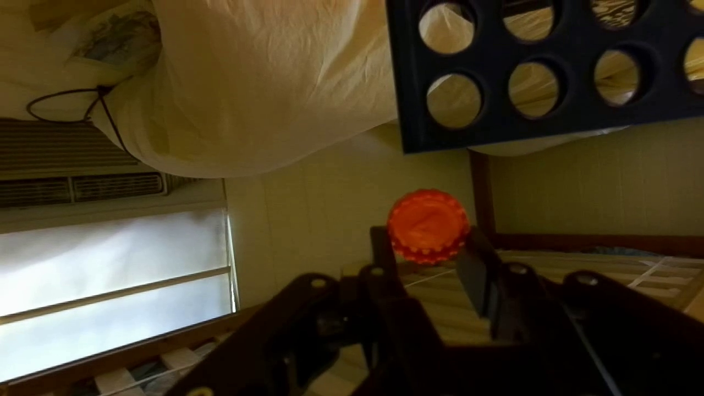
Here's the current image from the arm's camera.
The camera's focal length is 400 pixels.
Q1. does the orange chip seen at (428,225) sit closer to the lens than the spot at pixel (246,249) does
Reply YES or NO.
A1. YES

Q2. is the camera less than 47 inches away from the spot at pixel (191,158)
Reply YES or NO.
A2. YES

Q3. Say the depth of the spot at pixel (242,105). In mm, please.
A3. around 454 millimeters

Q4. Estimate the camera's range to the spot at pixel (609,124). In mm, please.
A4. around 169 millimeters

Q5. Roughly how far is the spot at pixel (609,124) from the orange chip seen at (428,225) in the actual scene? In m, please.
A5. around 0.088 meters

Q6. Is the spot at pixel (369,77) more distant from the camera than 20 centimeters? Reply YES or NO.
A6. YES

